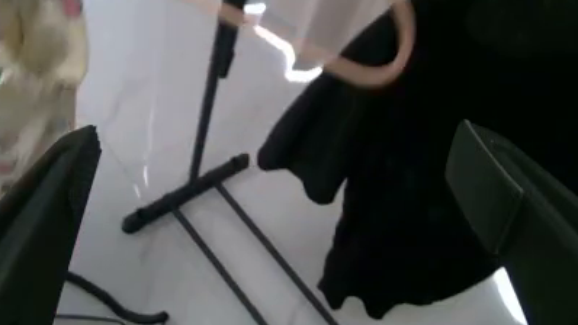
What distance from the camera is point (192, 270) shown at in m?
1.18

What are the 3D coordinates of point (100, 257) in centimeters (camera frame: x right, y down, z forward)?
(-46.6, 23.6, 113.0)

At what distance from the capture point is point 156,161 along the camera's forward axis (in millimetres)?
1320

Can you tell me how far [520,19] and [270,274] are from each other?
0.95 meters

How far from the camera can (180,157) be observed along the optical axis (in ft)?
4.43

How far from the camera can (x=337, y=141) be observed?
19.60 inches

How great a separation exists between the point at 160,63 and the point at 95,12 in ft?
0.99

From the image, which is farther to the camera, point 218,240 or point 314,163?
point 218,240

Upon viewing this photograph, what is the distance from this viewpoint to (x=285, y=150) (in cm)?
52.8

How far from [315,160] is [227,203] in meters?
0.82

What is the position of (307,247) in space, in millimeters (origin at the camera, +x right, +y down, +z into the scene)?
(46, 230, 1307)

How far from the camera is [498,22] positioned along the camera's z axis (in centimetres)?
41.2

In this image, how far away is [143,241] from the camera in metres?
1.19

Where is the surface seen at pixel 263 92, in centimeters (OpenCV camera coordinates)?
(-8.8, -23.6, 156.1)

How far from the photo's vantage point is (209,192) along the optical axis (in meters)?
1.32

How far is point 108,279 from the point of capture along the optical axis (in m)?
1.11

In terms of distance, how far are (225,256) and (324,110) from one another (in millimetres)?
826

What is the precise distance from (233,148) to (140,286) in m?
0.49

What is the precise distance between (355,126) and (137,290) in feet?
2.75
